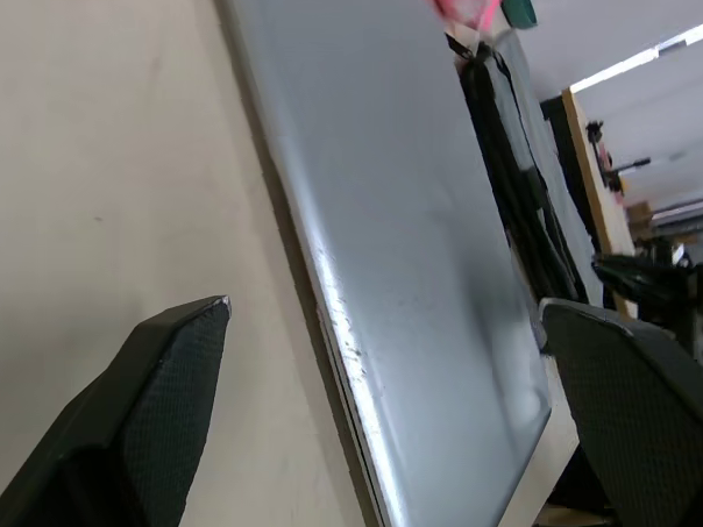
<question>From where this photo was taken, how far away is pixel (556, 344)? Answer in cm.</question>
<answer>9.6 cm</answer>
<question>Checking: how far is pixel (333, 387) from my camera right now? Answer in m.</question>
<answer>0.158 m</answer>
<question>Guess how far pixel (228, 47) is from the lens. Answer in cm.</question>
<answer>16.6 cm</answer>
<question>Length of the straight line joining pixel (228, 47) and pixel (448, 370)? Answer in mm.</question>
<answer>164 mm</answer>
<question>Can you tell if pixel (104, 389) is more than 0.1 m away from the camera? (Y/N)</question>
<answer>N</answer>
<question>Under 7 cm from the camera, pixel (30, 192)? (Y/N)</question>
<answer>N</answer>
